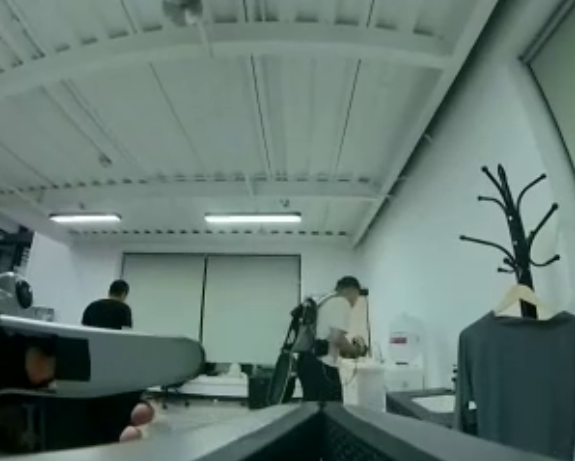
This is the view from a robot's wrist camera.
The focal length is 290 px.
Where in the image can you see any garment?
(531, 382)

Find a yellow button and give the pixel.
not in view

